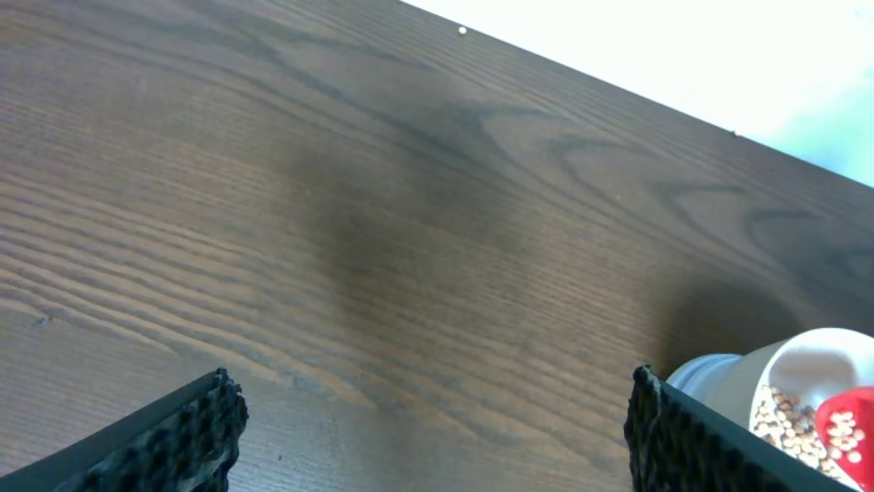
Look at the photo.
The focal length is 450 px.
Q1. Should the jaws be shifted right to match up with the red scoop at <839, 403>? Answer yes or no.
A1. Yes.

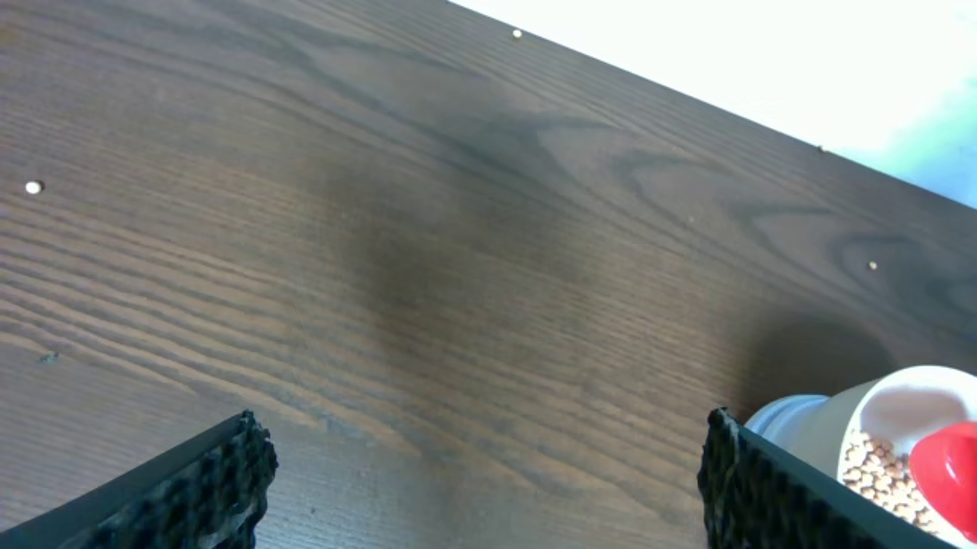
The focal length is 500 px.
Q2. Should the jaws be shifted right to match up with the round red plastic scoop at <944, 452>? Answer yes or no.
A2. Yes.

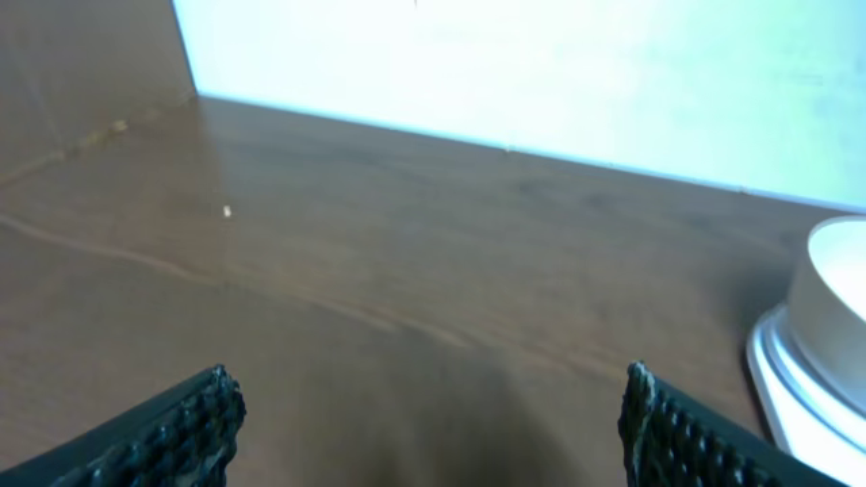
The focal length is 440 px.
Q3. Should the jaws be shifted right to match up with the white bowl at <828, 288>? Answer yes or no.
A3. Yes.

